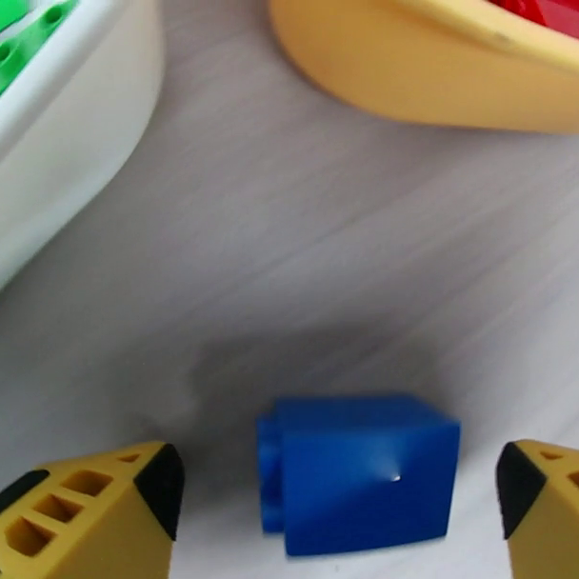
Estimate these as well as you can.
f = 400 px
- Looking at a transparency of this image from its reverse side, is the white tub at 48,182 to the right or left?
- Right
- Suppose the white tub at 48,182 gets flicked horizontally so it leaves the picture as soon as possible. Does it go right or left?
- Left
